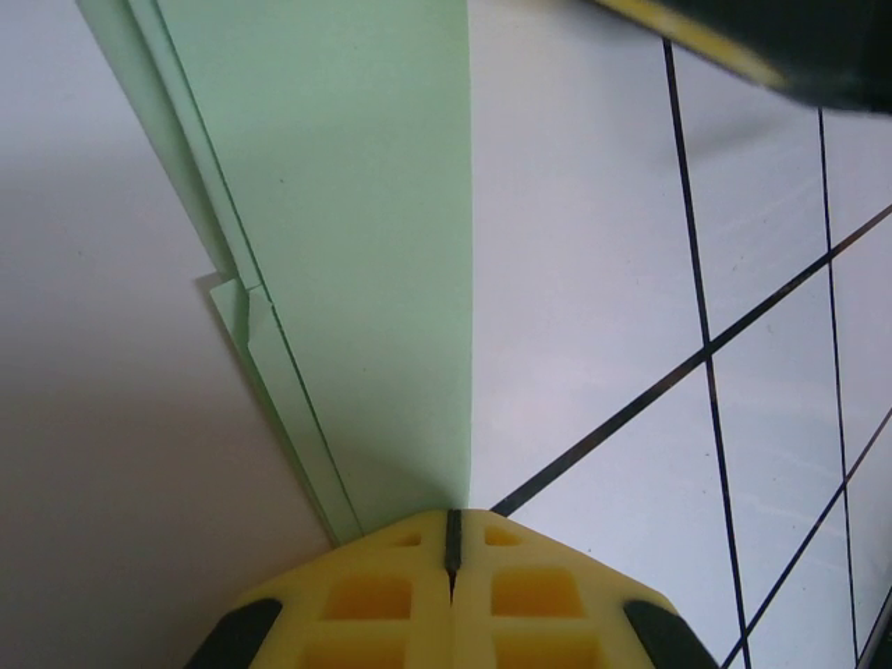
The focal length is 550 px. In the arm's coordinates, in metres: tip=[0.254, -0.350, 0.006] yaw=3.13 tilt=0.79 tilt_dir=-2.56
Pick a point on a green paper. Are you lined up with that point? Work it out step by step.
Green paper: pixel (332, 105)
Spot straight below the gripper: (439, 532)
Gap right in the image ~ -0.020 m
Gap up in the image ~ 0.068 m
Image right, in the arm's axes = (cos(yaw), sin(yaw)) = (cos(3.13), sin(3.13)) = (-1.000, 0.012)
Image up, in the arm's axes = (-sin(yaw), cos(yaw)) = (-0.012, -1.000)
Move = gap right * image right + gap up * image up = -0.020 * (-1.000, 0.012) + 0.068 * (-0.012, -1.000) = (0.019, -0.068) m
Target = tip + move = (0.254, -0.350) + (0.019, -0.068) = (0.273, -0.418) m
Length of the move = sqrt(0.019**2 + (-0.068)**2) = 0.071 m
Lined up (within 0.02 m)? 0.071 >= 0.02, so no
